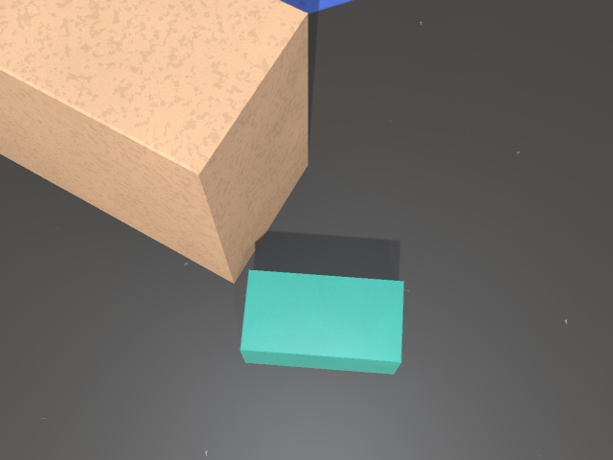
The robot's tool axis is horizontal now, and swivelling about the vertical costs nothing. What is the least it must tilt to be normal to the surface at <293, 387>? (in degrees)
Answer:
90
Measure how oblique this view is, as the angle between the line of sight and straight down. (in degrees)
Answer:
20
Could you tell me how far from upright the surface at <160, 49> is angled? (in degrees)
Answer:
90
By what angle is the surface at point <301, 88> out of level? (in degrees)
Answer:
90
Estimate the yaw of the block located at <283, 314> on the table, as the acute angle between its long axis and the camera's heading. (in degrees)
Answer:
85
